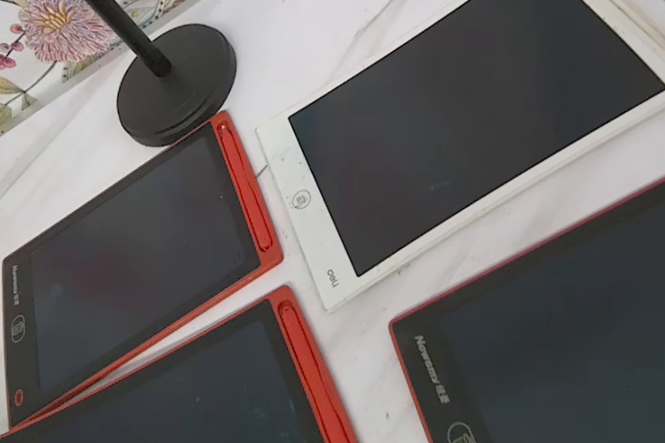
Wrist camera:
Viewed in portrait after a clockwise quarter-turn, does the white-framed tablet at pixel <538, 67> lie toward the bottom or top? Answer: Bottom
Camera's view: is leftward or rightward the way to push the writing tablet at pixel <168, 243> so it ends up touching the white-framed tablet at pixel <538, 67>? Answer: Rightward
